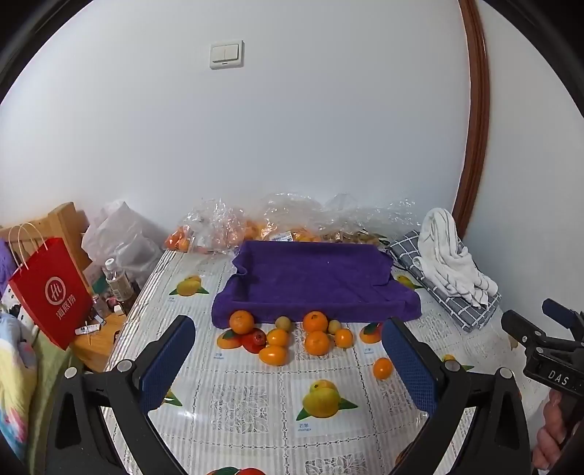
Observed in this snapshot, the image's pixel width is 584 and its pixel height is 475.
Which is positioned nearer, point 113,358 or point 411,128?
point 113,358

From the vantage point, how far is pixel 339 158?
22.39 inches

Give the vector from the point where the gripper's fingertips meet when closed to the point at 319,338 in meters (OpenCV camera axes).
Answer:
(0.047, 0.094, 0.193)

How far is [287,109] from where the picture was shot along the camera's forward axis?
19.45 inches

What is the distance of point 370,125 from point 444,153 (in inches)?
11.32

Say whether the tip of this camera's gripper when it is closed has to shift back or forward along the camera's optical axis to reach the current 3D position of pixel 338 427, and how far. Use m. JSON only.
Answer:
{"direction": "forward", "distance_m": 0.094}

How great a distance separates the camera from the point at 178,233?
54.5 centimetres

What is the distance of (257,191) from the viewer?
2.003ft

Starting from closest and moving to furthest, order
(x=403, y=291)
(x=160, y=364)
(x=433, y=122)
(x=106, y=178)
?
1. (x=160, y=364)
2. (x=403, y=291)
3. (x=433, y=122)
4. (x=106, y=178)

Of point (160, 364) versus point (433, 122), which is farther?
point (433, 122)

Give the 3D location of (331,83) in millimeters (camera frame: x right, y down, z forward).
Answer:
(111, -442, 455)

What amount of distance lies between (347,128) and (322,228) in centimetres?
28.9

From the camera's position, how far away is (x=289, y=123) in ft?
1.69

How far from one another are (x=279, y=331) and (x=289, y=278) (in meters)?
0.15

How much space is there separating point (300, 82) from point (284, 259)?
46.2 centimetres

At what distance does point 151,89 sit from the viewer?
417mm

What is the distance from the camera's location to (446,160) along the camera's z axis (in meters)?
0.56

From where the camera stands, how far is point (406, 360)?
80 millimetres

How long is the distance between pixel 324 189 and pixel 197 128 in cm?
39.9

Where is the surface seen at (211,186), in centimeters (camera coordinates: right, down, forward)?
(-22.2, -19.1, 59.6)

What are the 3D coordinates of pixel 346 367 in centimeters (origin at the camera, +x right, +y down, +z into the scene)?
(8.9, 17.7, 30.9)

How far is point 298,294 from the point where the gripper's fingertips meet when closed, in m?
0.31

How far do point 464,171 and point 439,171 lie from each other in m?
0.12

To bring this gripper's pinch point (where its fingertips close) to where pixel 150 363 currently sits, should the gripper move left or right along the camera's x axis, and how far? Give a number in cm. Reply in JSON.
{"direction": "left", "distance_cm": 5.1}

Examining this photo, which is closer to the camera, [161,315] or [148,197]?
[161,315]

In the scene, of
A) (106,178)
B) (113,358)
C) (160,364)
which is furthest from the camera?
(106,178)

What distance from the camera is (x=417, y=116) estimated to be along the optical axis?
49.2 cm
